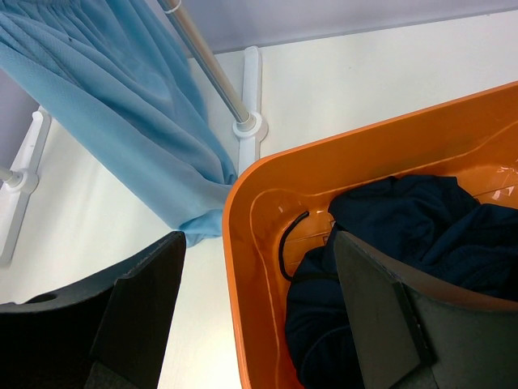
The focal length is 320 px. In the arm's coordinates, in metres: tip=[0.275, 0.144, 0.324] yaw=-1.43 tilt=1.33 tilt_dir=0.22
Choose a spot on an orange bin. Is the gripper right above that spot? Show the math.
Orange bin: pixel (464, 138)
Going straight down, the gripper lands at: (325, 305)
Gap right in the picture ≈ 0.177 m
Gap up in the picture ≈ 0.169 m
Picture right, in the arm's axes = (cos(yaw), sin(yaw)) = (cos(-1.43), sin(-1.43)) = (0.140, -0.990)
Picture up, in the arm's axes = (-sin(yaw), cos(yaw)) = (0.990, 0.140)
Move = gap right × picture right + gap up × picture up = 0.177 × (0.140, -0.990) + 0.169 × (0.990, 0.140) = (0.192, -0.152) m
Goal = tip + move = (0.275, 0.144) + (0.192, -0.152) = (0.467, -0.008) m
Distance to move = √(0.192² + (-0.152)²) = 0.245 m
Lined up (within 0.02 m)? 0.245 ≥ 0.02, so no
